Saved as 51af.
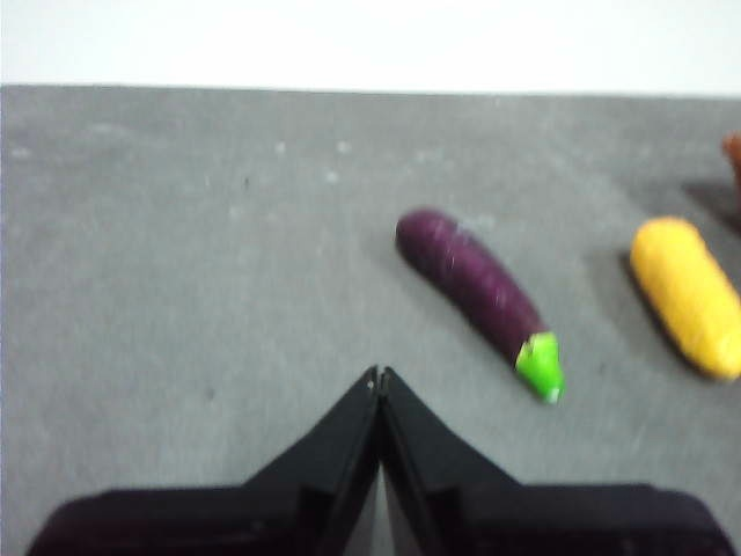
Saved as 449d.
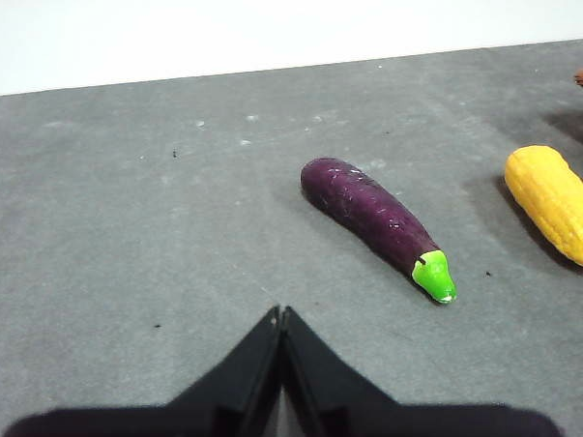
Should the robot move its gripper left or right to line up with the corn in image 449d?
right
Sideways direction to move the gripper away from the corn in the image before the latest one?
left
